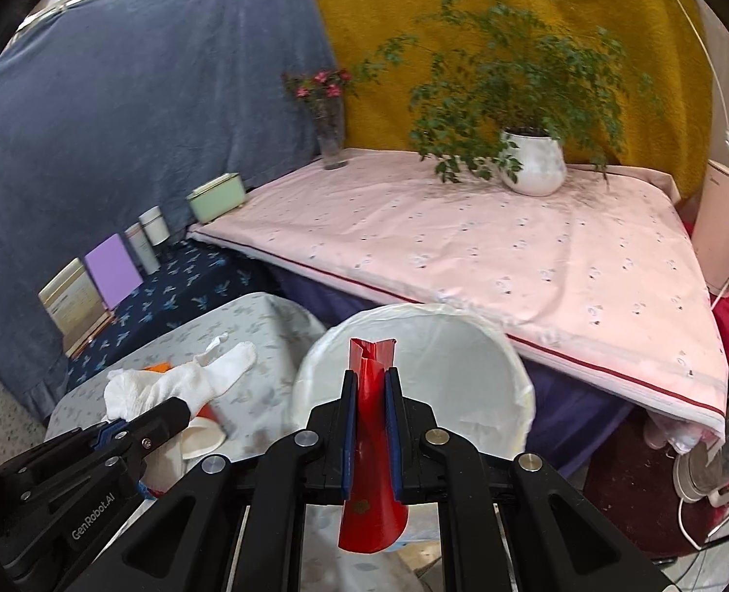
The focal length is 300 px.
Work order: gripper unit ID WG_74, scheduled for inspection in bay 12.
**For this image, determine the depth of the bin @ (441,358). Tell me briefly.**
About 405 millimeters from the camera.

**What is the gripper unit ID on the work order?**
WG_74

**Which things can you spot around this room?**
There are a leafy plant in a white pot, pink flowers in a clear vase, a green box, some books, white containers, a lined bin and a robot gripper.

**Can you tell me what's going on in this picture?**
A black gripper holds a red item over a bin with a white liner, beside a pink-covered surface with a potted plant and a vase of flowers.

